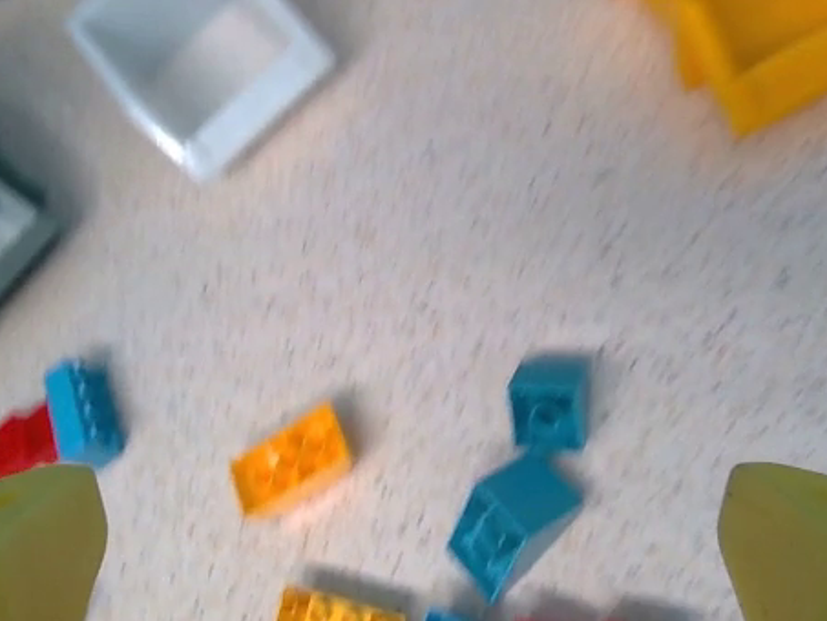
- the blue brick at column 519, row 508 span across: 3.9 centimeters
